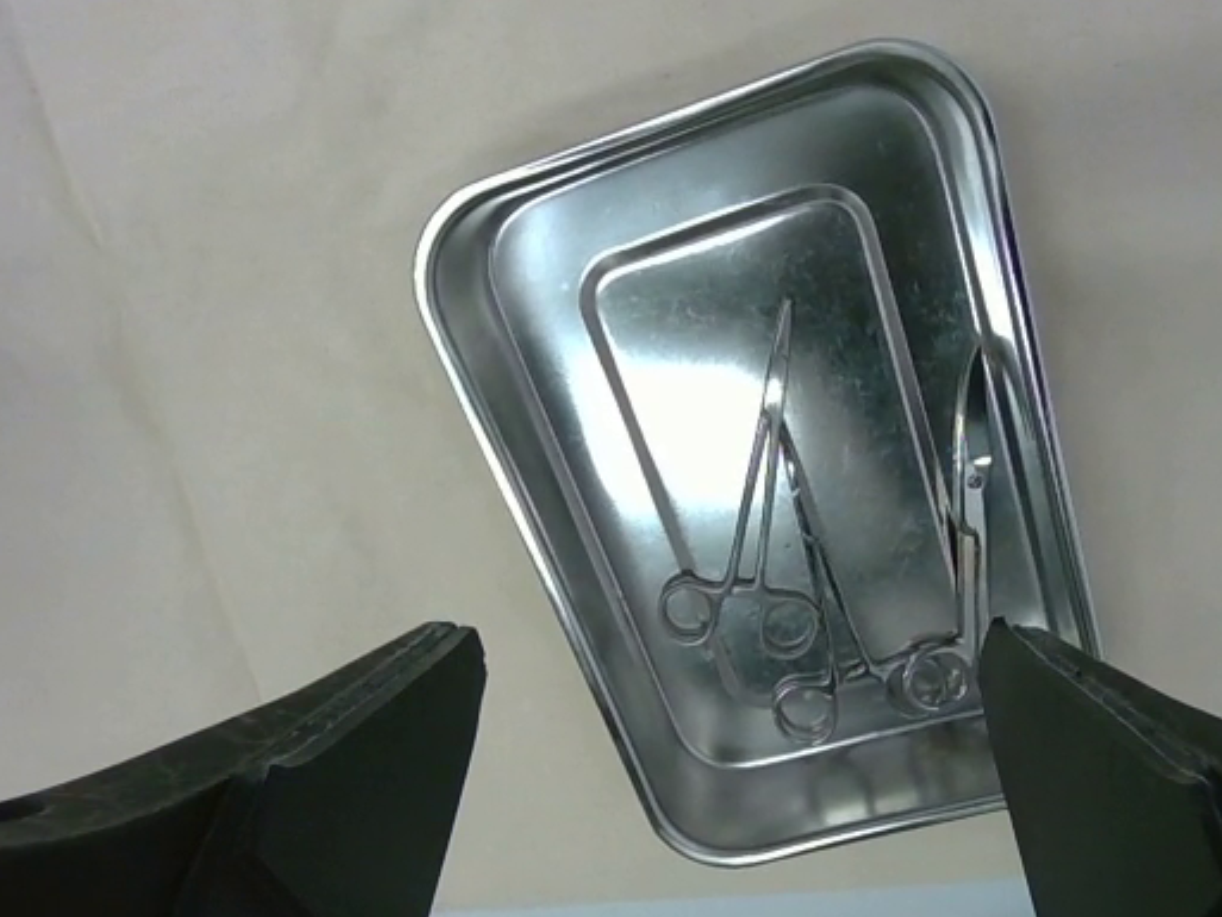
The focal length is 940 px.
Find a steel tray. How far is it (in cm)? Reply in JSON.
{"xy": [732, 327], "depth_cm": 29.6}
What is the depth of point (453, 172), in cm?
28.0
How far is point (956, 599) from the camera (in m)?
0.331
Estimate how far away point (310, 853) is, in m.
0.092
